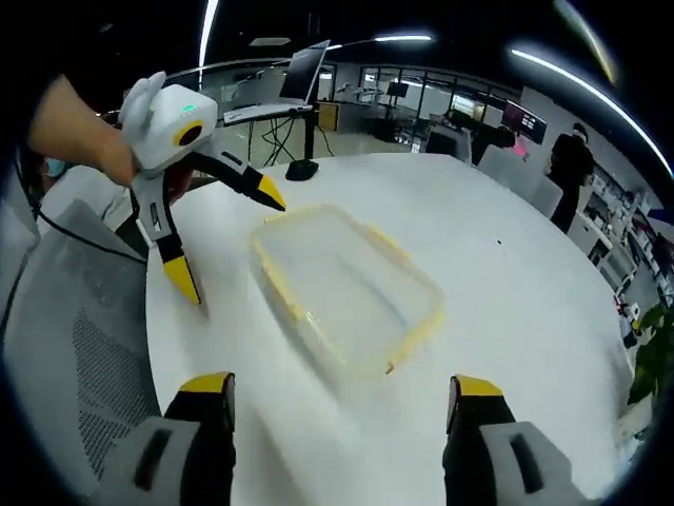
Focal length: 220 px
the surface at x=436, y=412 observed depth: 15.8 centimetres
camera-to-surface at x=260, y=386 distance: 16.8 centimetres
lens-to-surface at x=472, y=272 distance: 29.4 centimetres
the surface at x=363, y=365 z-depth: 19.2 centimetres
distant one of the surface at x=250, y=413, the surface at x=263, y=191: the surface at x=263, y=191
